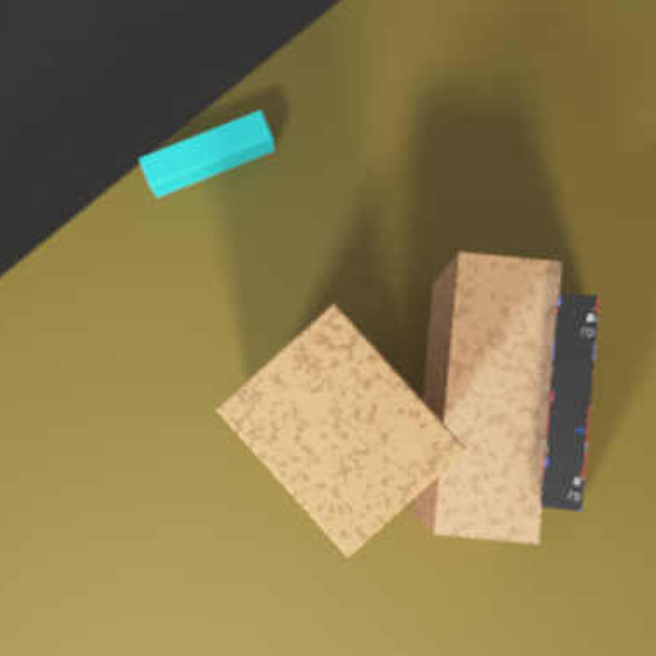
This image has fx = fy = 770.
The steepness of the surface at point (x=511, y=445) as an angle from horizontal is 0 degrees.
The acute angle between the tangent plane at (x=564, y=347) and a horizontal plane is 20 degrees.
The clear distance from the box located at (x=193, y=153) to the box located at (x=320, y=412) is 4.4 inches.
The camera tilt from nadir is 8 degrees.
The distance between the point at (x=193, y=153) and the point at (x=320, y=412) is 8.1 inches.
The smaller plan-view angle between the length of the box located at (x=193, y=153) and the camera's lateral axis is 22 degrees.
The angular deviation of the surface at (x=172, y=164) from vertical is 89 degrees.
